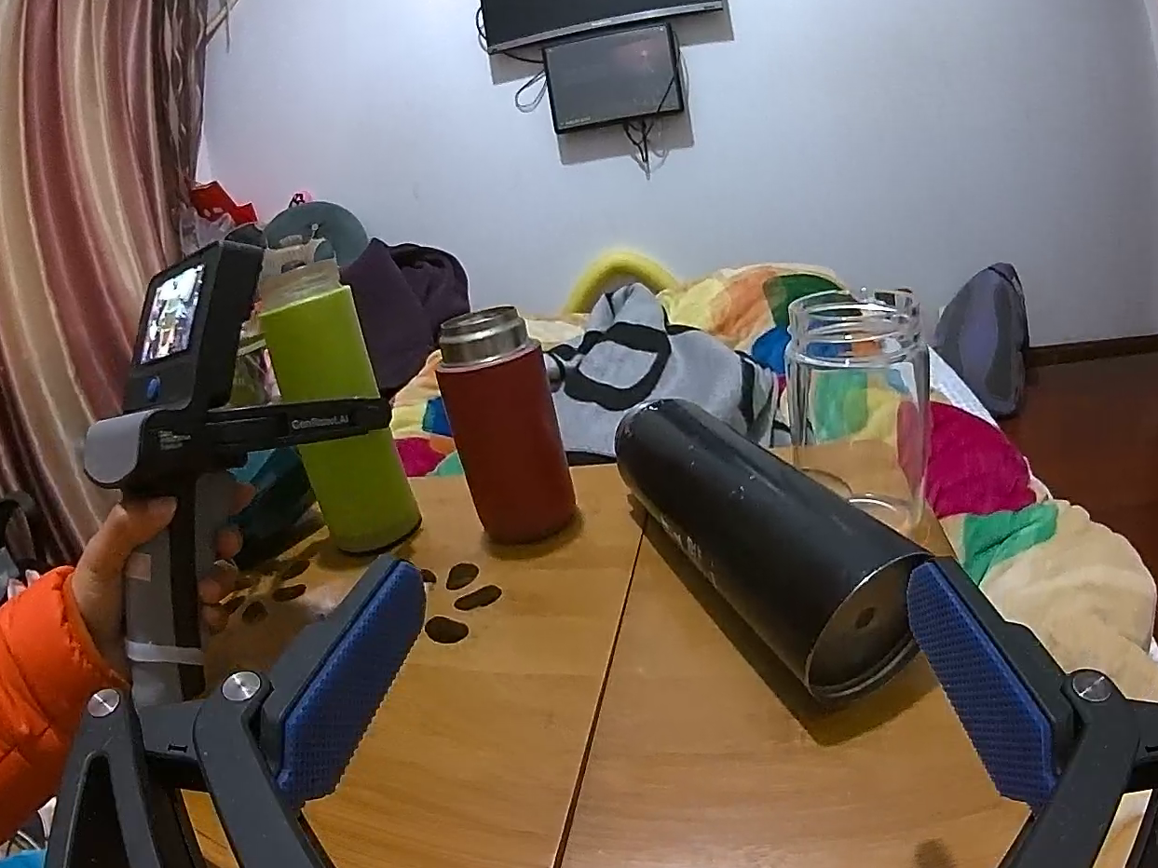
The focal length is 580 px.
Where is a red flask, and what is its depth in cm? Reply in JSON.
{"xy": [490, 374], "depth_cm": 28.5}
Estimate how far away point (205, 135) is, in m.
1.664
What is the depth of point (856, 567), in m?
0.169
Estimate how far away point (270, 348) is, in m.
0.288
